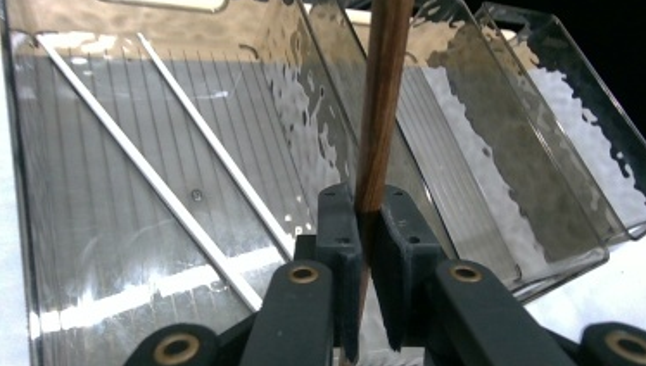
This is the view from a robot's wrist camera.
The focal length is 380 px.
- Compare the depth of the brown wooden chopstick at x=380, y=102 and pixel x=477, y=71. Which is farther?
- Of the brown wooden chopstick at x=380, y=102 and pixel x=477, y=71, the camera is farther from pixel x=477, y=71.
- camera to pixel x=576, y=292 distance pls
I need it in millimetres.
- From the viewpoint of this photo, pixel x=576, y=292 is 356mm away.
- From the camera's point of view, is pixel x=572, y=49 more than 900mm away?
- No.
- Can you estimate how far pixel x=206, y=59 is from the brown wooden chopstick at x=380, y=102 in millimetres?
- Measured in 3D, the distance from the brown wooden chopstick at x=380, y=102 to pixel x=206, y=59 is 242mm.
